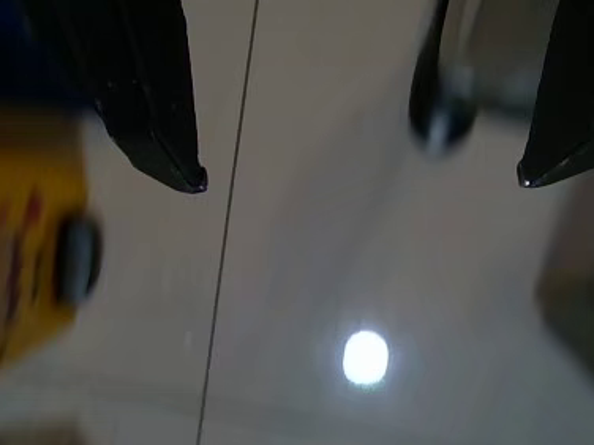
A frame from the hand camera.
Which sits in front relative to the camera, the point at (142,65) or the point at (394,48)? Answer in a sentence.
Between the point at (142,65) and the point at (394,48), the one closer to the camera is the point at (142,65).

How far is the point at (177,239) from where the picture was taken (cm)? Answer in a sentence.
Measured from the camera, the point at (177,239) is 71.2 centimeters away.

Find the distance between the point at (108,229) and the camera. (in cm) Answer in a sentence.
In this image, the depth of the point at (108,229) is roughly 72.3 centimeters.

